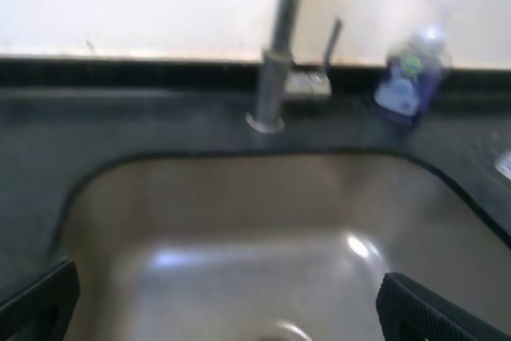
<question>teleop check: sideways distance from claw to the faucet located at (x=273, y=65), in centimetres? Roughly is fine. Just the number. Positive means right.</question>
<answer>+5</answer>
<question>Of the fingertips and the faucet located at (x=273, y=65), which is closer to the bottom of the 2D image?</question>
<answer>the fingertips</answer>
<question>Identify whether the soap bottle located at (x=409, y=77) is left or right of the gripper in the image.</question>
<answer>right</answer>
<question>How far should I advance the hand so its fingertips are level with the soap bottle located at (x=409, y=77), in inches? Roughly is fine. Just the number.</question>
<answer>14</answer>
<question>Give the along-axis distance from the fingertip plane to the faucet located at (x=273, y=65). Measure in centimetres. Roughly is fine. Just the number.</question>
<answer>30</answer>
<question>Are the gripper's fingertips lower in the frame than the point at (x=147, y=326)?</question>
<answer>no</answer>
